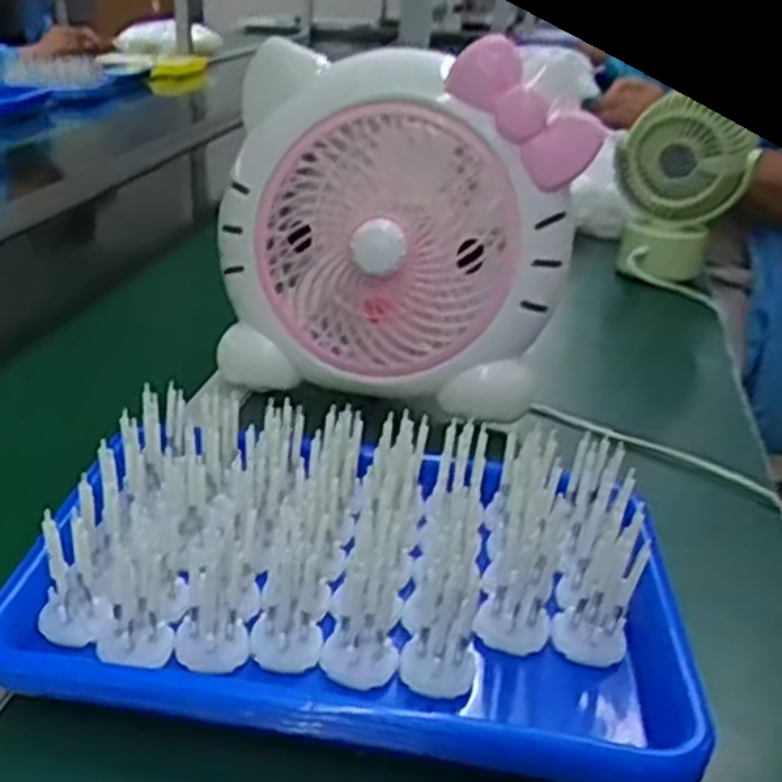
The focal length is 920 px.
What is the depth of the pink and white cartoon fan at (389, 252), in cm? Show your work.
Edges: (216, 231), (576, 231)
Physical size ≈ 25.6 cm
Apparent size = 576 - 216 = 360 px
Distance = focal length · physical size / apparent size = 920 · 25.6 / 360 = 65.4 cm
